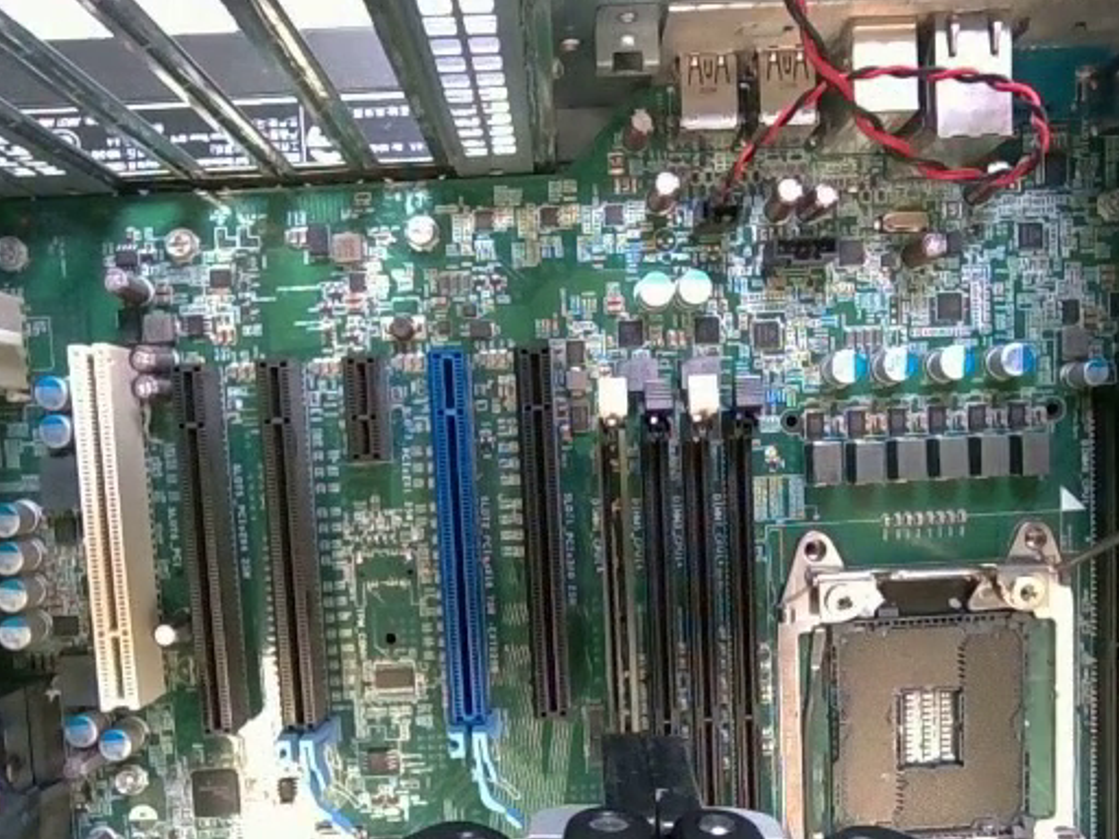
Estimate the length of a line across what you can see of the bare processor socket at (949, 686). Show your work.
Physical span ≈ 7.7 cm
Opposite edges: (778, 688), (1073, 685)
Span in the image = √((1073 - 778)² + (688 - 685)²) = 295 px
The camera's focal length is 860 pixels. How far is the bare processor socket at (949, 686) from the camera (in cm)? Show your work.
Distance from the camera = focal length × physical span / span in the image = 860 × 7.7 / 295 = 22.4 cm
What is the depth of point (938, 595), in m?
0.217
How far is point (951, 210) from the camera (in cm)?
21.2
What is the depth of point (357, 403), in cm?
20.5
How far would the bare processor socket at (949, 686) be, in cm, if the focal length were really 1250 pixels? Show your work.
Distance from the camera = focal length × physical span / span in the image = 1250 × 7.7 / 295 = 32.6 cm
